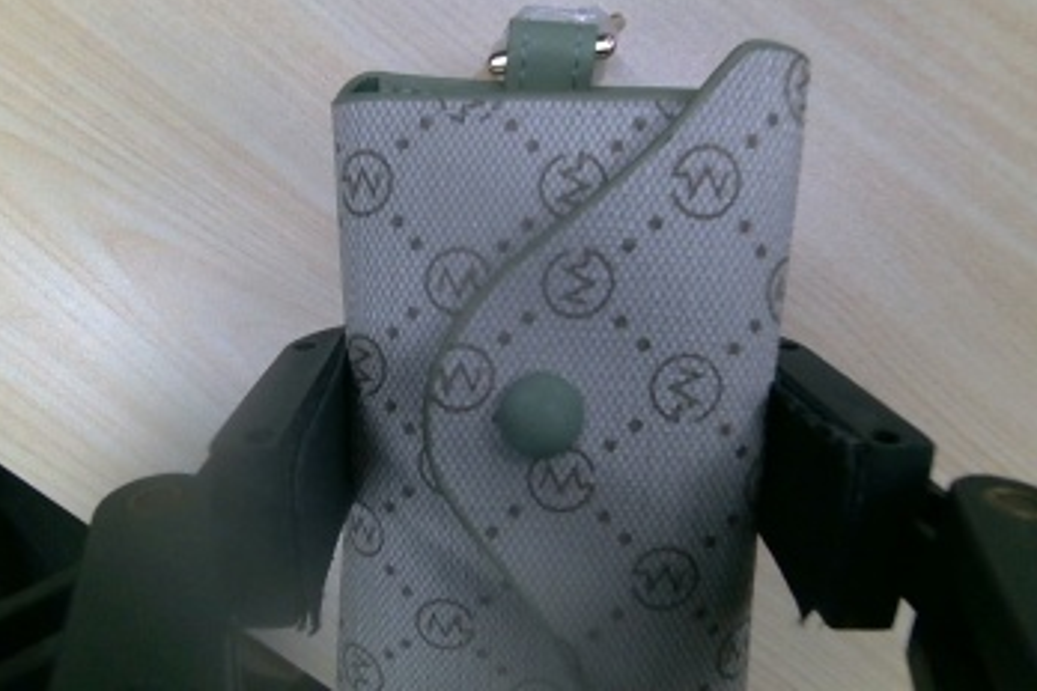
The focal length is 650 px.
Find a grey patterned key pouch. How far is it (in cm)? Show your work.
Location: (564, 207)
Opposite edges: (350, 354), (776, 354)
Apparent size = 776 − 350 = 426 px
True size ≈ 5.1 cm
Distance from the camera = focal length × true size ÷ apparent size = 650 × 5.1 ÷ 426 = 7.8 cm
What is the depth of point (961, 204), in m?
0.14
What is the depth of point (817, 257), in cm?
14.1
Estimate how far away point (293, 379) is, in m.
0.08
